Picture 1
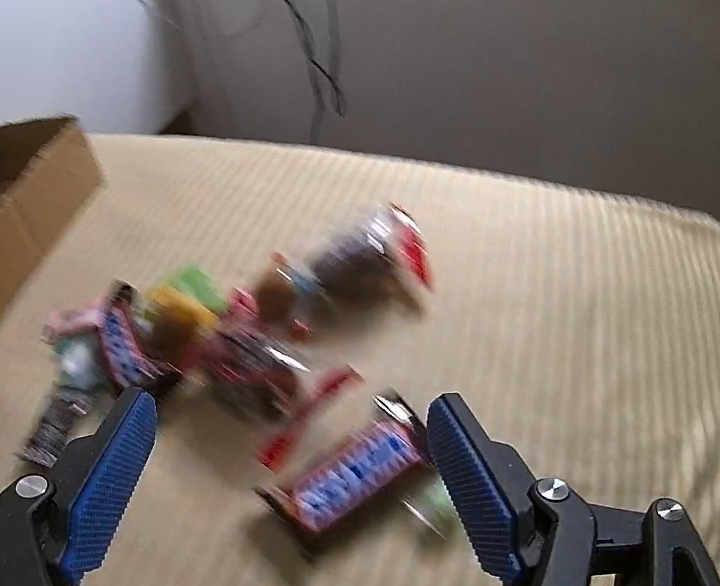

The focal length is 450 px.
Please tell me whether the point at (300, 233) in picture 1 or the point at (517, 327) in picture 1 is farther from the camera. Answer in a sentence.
The farther one is the point at (300, 233) in picture 1.
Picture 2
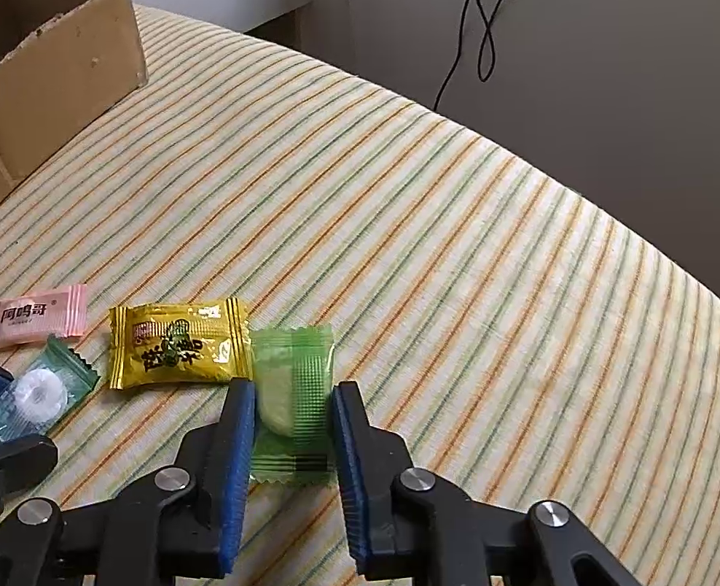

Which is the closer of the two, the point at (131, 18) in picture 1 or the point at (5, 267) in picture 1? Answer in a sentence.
It looks like the point at (5, 267) in picture 1 is nearer.
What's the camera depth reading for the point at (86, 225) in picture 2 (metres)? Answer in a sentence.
It's 0.153 m away.
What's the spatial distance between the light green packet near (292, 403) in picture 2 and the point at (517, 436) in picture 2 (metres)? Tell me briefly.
About 0.071 m.
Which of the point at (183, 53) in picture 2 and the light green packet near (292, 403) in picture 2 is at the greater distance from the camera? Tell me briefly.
The point at (183, 53) in picture 2, I'd say.
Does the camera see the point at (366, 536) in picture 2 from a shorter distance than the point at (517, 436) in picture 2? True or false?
True.
